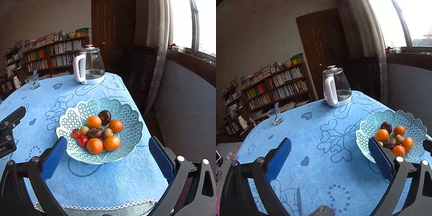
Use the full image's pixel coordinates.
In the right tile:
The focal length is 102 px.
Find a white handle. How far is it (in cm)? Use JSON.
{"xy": [330, 90], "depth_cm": 43.1}
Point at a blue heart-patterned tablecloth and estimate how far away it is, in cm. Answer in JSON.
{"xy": [314, 138], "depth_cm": 36.2}
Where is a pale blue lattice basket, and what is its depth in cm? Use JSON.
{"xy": [415, 128], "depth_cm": 22.4}
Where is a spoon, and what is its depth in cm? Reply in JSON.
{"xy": [275, 114], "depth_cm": 48.8}
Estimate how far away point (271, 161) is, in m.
0.068
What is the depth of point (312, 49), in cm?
163.0
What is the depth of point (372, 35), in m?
0.804
